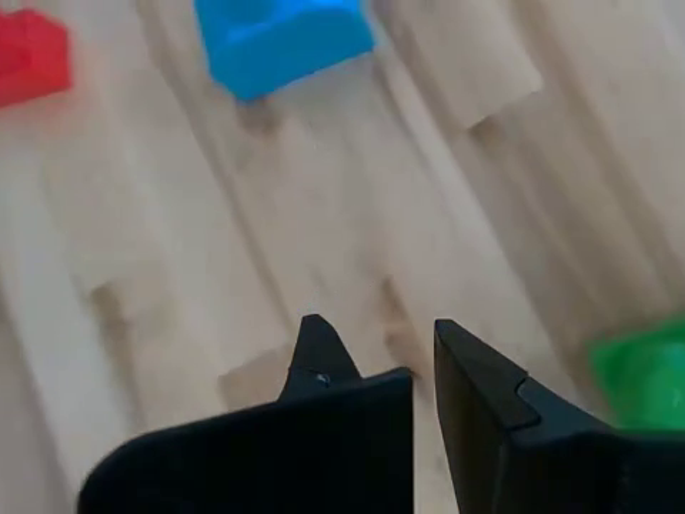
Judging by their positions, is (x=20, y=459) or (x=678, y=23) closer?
(x=678, y=23)

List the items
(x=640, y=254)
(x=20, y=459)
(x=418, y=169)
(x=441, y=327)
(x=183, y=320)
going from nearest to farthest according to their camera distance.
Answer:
(x=441, y=327) < (x=640, y=254) < (x=418, y=169) < (x=183, y=320) < (x=20, y=459)

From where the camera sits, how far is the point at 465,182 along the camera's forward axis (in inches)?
6.93

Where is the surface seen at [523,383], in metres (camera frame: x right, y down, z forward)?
(0.029, 0.020, 0.072)

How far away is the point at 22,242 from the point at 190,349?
0.355 ft

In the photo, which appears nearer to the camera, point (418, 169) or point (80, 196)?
point (418, 169)

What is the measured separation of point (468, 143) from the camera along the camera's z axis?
0.579 feet

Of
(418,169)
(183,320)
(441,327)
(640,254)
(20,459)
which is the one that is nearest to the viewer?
(441,327)

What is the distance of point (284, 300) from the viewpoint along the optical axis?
0.197 m

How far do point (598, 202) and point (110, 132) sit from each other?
0.219 m

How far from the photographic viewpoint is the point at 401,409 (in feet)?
0.197

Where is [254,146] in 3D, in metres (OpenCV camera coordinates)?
(-0.037, -0.048, 0.207)

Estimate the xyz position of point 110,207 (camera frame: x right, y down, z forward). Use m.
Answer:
(-0.107, -0.023, 0.229)

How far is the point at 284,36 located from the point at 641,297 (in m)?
0.160

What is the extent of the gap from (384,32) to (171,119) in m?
0.105

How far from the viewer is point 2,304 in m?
0.246

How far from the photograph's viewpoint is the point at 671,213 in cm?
15.1

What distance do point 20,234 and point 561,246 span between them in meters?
0.252

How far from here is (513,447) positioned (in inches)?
2.16

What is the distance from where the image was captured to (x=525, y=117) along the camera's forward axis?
0.170m

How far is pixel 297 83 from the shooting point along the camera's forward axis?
203mm

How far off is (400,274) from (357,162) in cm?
5.0

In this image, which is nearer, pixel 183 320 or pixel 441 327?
pixel 441 327
